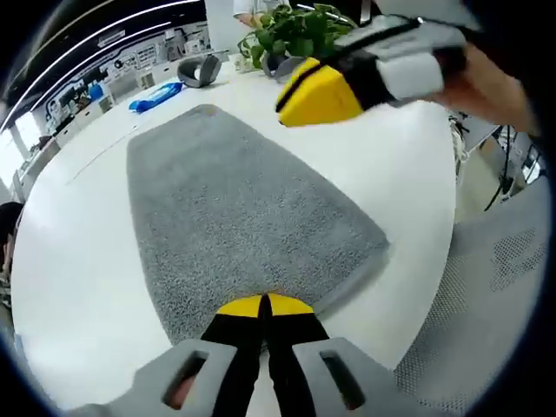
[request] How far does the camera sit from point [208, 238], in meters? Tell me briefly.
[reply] Approximately 0.139 m.
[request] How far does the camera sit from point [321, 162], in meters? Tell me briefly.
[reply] Approximately 0.215 m.
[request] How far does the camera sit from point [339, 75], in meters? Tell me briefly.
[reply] Approximately 0.064 m.
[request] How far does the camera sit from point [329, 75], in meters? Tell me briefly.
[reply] Approximately 0.069 m.
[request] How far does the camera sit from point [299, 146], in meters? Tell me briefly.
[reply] Approximately 0.235 m.
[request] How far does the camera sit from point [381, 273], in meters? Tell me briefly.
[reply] Approximately 0.135 m.
